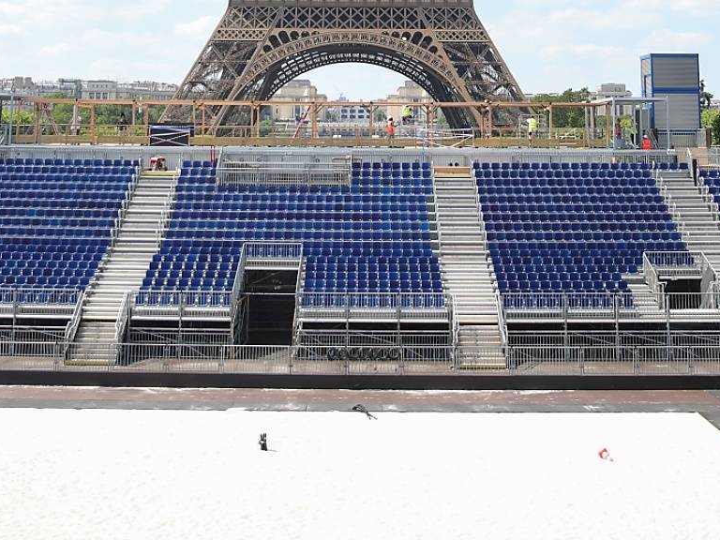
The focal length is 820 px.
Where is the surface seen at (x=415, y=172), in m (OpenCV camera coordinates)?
(2.53, -4.40, 37.02)

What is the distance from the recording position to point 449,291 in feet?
95.8

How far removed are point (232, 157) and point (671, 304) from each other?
64.0 ft

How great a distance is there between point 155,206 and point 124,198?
1.39 m

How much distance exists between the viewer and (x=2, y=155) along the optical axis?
39338 millimetres

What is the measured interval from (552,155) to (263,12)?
2941 centimetres

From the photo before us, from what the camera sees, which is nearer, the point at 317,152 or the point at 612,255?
the point at 612,255

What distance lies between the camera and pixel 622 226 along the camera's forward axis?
1288 inches

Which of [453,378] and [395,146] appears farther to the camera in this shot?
[395,146]

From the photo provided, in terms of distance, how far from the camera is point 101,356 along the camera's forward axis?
85.8ft

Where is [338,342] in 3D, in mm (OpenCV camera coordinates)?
(-709, 2439, 27356)

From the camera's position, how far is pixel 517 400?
23.5 meters

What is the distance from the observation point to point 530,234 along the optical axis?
3235cm

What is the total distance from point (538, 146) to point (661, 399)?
23432mm

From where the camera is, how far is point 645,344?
90.4 feet

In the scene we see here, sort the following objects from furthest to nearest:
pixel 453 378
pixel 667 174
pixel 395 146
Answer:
1. pixel 395 146
2. pixel 667 174
3. pixel 453 378

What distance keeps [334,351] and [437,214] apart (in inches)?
376

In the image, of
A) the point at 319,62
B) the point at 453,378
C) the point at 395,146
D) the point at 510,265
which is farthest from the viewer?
the point at 319,62

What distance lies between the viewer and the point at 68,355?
25806 millimetres

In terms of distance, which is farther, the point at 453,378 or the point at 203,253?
the point at 203,253

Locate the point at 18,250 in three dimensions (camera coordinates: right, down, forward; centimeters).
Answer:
(-1311, -74, 3119)

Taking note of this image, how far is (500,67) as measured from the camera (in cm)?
5690

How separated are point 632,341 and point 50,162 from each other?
26.2 metres
